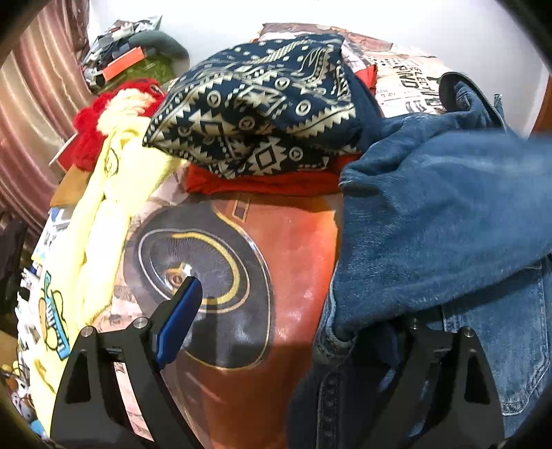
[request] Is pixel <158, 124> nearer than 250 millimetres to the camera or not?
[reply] Yes
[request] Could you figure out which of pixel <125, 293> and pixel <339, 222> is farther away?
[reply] Pixel <339, 222>
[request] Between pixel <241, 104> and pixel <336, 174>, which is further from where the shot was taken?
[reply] Pixel <336, 174>
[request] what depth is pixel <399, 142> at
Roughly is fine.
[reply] 141 millimetres
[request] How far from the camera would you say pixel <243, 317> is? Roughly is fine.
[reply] 134 millimetres
